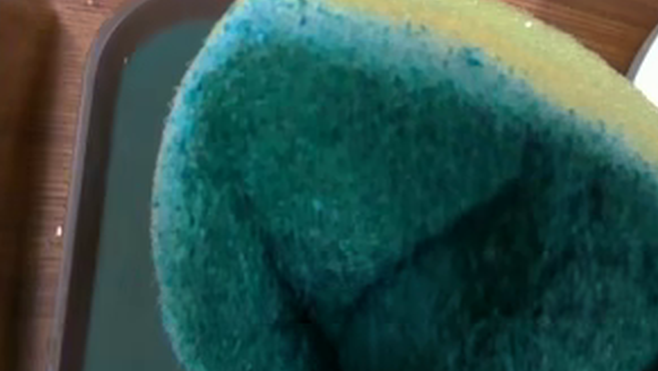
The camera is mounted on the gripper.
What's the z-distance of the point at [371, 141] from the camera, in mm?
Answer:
69 millimetres
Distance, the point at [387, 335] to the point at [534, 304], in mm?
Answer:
15 millimetres
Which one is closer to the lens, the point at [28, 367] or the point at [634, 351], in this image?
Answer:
the point at [634, 351]
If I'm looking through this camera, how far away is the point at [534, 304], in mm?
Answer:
69 millimetres
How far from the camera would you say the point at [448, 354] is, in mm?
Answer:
72 millimetres
